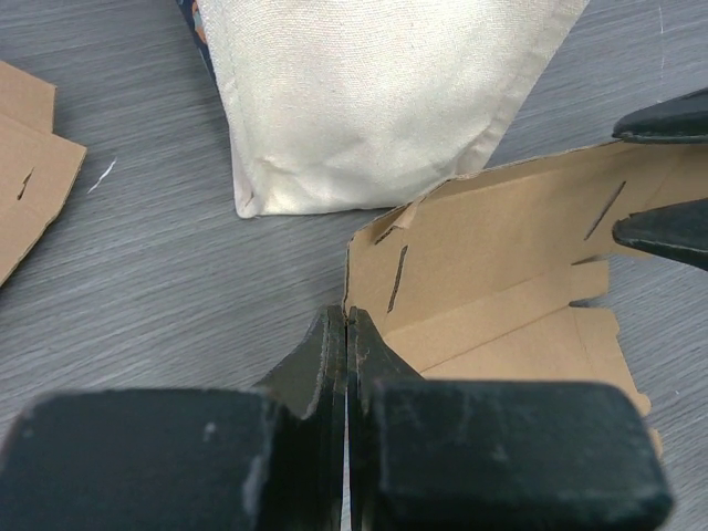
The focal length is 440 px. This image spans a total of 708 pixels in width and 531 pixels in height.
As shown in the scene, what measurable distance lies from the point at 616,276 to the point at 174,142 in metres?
0.290

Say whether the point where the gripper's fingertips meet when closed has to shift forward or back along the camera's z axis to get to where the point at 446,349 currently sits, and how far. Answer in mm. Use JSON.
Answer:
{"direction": "forward", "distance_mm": 73}

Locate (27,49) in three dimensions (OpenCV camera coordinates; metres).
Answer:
(-0.198, -0.132, 0.260)

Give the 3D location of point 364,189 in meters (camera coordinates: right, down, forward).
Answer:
(0.005, -0.042, 0.234)

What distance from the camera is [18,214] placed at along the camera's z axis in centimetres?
22.3

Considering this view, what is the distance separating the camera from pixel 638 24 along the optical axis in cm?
34.6

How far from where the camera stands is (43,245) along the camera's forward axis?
0.758 ft

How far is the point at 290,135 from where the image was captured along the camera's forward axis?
20.8cm

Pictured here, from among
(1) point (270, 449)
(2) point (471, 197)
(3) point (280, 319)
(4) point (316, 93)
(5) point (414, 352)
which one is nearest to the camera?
(1) point (270, 449)

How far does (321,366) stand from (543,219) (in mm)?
147

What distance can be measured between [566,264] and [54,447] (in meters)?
0.255

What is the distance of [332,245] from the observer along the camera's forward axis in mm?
256

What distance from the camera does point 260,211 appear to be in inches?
9.75

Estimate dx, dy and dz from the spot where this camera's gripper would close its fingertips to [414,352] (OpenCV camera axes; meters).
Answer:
(0.033, 0.024, 0.066)

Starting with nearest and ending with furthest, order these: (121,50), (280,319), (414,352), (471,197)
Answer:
1. (471,197)
2. (414,352)
3. (280,319)
4. (121,50)

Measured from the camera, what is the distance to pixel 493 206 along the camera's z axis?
17.4cm

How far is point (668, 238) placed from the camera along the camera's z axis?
0.146 m

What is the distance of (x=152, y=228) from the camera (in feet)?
0.794

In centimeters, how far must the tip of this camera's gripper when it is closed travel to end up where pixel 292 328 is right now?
9.6

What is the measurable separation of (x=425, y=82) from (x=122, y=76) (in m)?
0.193

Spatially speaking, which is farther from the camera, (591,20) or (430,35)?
(591,20)

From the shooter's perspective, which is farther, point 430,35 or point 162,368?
point 162,368

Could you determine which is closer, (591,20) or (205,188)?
(205,188)

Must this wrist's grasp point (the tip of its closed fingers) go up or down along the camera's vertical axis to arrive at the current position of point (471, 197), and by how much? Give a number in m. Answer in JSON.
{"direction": "up", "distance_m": 0.045}

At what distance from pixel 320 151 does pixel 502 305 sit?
126 millimetres

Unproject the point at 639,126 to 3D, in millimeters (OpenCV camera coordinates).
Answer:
(90, -44, 135)

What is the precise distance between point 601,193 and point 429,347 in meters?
0.108
